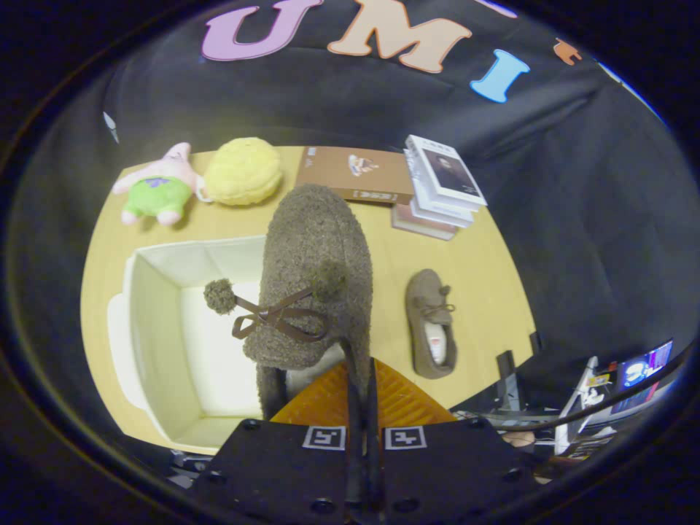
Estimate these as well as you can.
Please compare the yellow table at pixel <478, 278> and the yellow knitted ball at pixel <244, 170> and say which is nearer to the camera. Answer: yellow knitted ball
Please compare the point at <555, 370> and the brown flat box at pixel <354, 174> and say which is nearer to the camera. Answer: brown flat box at pixel <354, 174>
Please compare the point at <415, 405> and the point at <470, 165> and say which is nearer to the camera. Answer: point at <415, 405>
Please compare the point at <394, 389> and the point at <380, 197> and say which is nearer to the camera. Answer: point at <394, 389>
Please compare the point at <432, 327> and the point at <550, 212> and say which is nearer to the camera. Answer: point at <432, 327>
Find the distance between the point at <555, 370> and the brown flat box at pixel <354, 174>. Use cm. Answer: 151.9
